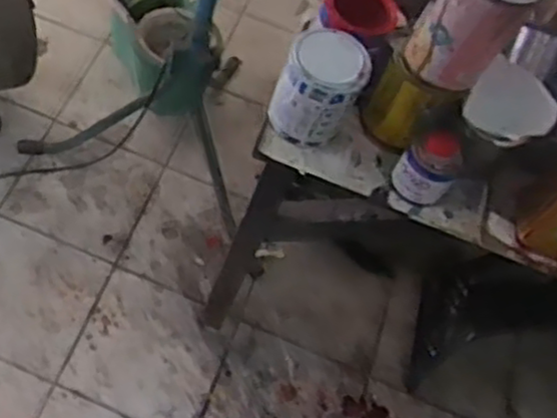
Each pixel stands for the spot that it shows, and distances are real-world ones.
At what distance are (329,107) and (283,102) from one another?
7.3cm

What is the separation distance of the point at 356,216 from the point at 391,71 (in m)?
0.27

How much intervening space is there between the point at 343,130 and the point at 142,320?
800mm

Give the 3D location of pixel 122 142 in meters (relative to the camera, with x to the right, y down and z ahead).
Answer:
(-0.422, -0.180, 1.990)

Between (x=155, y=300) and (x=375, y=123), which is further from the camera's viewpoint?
(x=155, y=300)

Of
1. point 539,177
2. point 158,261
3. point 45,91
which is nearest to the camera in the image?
point 539,177

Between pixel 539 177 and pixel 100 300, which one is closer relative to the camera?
pixel 539 177

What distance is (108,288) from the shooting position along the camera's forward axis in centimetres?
174.0

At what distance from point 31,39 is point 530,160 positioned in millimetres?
1162

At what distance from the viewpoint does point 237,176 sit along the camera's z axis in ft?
7.01

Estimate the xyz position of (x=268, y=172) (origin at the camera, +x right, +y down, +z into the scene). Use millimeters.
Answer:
(-18, -60, 1240)

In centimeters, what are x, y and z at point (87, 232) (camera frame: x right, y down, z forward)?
(-47.3, 5.8, 181.1)

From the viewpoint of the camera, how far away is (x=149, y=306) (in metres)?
1.74

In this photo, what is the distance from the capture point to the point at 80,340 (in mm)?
1647

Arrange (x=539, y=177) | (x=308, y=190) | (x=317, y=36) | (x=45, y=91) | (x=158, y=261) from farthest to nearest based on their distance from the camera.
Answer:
1. (x=45, y=91)
2. (x=158, y=261)
3. (x=308, y=190)
4. (x=539, y=177)
5. (x=317, y=36)

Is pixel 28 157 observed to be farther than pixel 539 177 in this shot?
Yes

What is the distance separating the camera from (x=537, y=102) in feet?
3.58

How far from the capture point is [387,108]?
1133 mm

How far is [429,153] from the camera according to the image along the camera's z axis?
43.07 inches

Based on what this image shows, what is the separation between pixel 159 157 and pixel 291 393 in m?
0.70

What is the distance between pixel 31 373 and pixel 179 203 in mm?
586

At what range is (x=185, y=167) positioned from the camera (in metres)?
2.01

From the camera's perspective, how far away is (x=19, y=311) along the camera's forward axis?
5.448 ft
